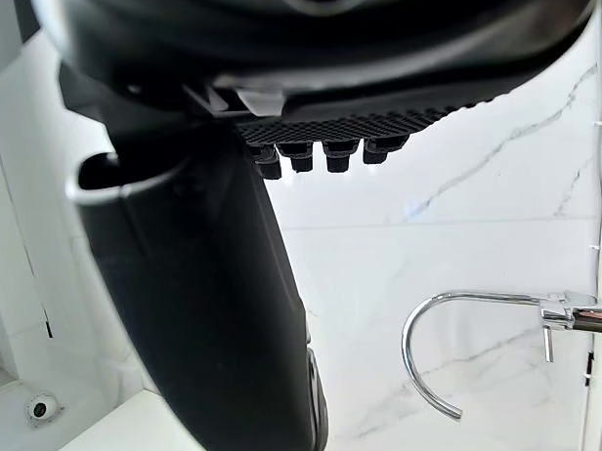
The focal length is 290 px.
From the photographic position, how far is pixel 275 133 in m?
0.075

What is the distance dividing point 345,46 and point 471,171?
62.3 cm

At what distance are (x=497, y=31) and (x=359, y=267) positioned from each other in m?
0.725

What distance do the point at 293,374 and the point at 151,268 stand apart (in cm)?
3.9

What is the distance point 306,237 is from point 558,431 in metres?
0.703

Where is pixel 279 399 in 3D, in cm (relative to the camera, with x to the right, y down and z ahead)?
(-0.5, 3.8, 6.4)

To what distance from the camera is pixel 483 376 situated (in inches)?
25.38

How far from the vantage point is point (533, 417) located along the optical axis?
0.608 meters

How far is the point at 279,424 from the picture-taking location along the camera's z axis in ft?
0.214

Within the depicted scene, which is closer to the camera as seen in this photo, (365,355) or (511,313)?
(511,313)

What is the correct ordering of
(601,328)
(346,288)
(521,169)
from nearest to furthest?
1. (601,328)
2. (521,169)
3. (346,288)

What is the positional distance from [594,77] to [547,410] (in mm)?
646

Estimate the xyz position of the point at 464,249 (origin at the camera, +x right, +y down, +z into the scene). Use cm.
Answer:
(34.4, 5.0, 60.6)

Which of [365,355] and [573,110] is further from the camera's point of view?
[365,355]

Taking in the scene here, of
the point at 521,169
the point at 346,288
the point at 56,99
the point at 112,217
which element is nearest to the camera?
the point at 112,217

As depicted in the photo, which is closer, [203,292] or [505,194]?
[203,292]

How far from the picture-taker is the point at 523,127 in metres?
0.509

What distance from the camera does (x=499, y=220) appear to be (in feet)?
1.838

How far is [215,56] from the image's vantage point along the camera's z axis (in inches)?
1.77

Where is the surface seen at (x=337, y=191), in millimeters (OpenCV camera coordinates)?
(91, -85, 728)

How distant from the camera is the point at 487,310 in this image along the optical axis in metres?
0.611

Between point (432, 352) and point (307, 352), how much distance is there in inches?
29.33

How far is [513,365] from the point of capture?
60.7 cm
